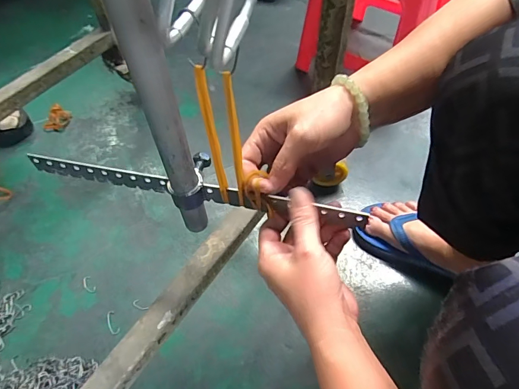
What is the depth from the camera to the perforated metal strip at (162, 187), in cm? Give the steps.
Edge pixels: (31, 160), (367, 220)
True size across the line of sight ≈ 31.6 cm
Size in the image = √((367 - 31)² + (220 - 160)²) = 341 px
Focal length ≈ 380 px
Distance = focal length · true size / size in the image = 380 · 31.6 / 341 = 35.2 cm
